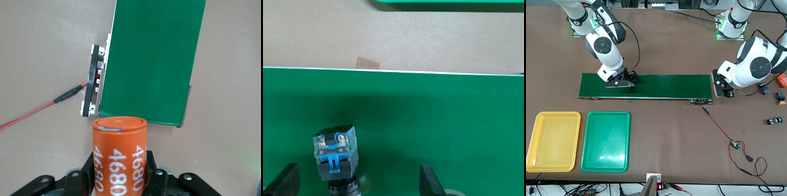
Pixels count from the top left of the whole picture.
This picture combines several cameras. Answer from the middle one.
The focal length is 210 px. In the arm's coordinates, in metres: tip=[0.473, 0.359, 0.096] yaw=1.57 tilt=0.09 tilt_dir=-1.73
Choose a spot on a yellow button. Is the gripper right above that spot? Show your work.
Yellow button: at (336, 168)
Where the gripper would land: (366, 153)
Offset right in the image ≈ -0.019 m
Offset up in the image ≈ 0.003 m
Image right, in the arm's axes = (cos(yaw), sin(yaw)) = (cos(1.57), sin(1.57)) = (0.001, 1.000)
Image up, in the arm's axes = (-sin(yaw), cos(yaw)) = (-1.000, 0.001)
Move = offset right · image right + offset up · image up = -0.019 · (0.001, 1.000) + 0.003 · (-1.000, 0.001) = (-0.003, -0.019) m
New position = tip + move = (0.473, 0.359) + (-0.003, -0.019) = (0.470, 0.340) m
Distance to move = √((-0.003)² + (-0.019)²) = 0.019 m
Lined up (within 0.02 m)? 0.019 < 0.02, so yes
